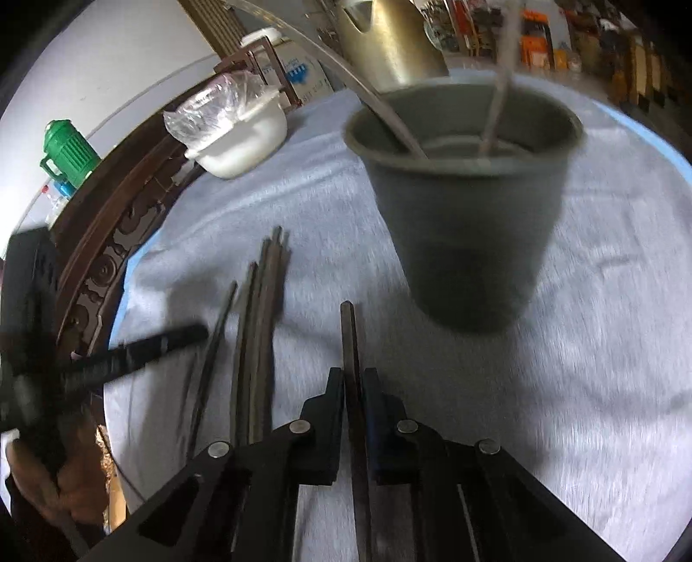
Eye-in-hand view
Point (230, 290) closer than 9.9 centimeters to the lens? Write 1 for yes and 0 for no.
0
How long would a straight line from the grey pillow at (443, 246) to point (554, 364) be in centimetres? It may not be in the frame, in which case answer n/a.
n/a
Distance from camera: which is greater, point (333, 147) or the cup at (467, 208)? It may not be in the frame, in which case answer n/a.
point (333, 147)
